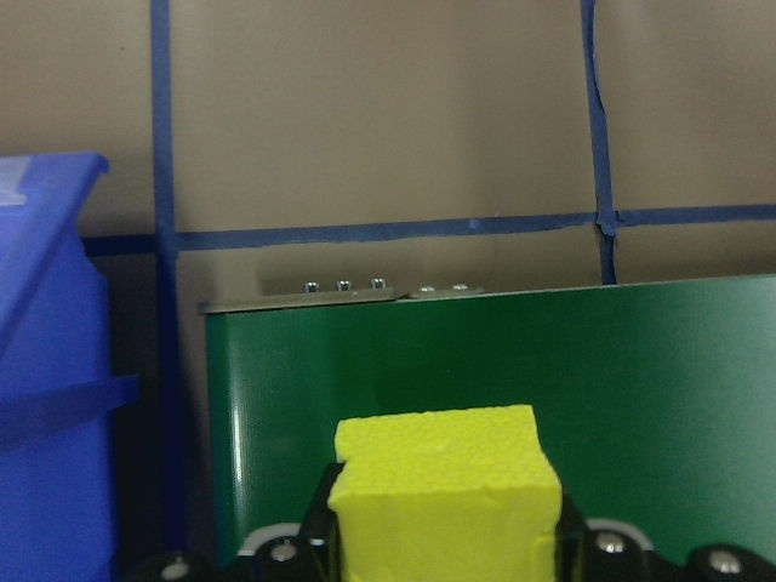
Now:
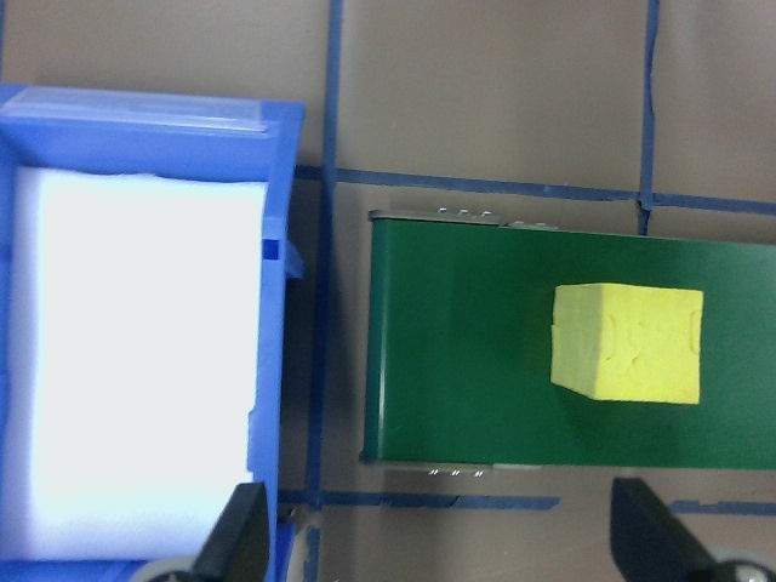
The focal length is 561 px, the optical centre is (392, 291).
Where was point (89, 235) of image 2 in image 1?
out of view
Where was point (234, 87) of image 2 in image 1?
[18, 139]
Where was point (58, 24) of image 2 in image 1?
out of view
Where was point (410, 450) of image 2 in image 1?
out of view
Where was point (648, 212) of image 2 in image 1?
[611, 238]
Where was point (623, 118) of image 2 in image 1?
[563, 116]
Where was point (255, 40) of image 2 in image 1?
[41, 70]
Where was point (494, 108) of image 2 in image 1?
[387, 124]
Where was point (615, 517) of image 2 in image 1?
on the gripper
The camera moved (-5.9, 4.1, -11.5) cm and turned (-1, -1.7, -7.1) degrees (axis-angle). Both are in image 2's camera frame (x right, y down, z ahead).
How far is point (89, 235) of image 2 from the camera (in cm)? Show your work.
Match in image 1: out of view, so can't triangulate
Depth by eye ≈ 37.0 cm
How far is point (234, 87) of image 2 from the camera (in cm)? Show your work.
Match in image 1: (18, 139)
Lens distortion: small
Without the rotation = (18, 139) rotated by (1, 1.7, 7.1) degrees = (61, 88)
Disparity in x = 61 − 234 = -173 px
Pixels from centre = 61 − 392 = -331 px
Depth = (focal length × move right − pixels from centre × move ahead) / disparity = (561 × (-5.9) − (-331) × (-11.5)) / (-173) = (-3309.9 − 3806.5) / (-173) = -7116.4 / (-173) = 41.1 cm
